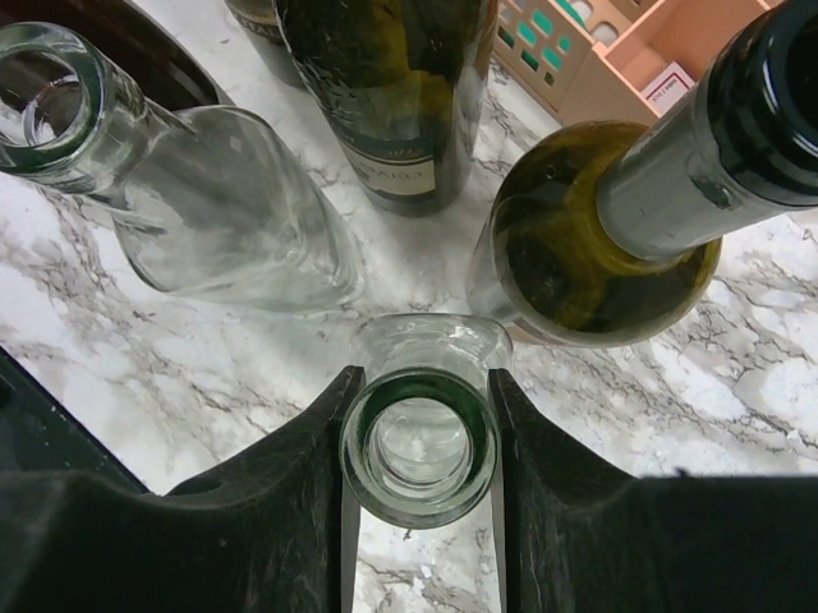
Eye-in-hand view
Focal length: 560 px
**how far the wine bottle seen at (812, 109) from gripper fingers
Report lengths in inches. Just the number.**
4.1

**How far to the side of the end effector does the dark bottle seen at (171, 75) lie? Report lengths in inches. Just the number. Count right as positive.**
-4.3

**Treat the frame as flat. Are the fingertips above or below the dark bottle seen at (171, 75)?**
below

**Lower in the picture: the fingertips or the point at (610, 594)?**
the point at (610, 594)

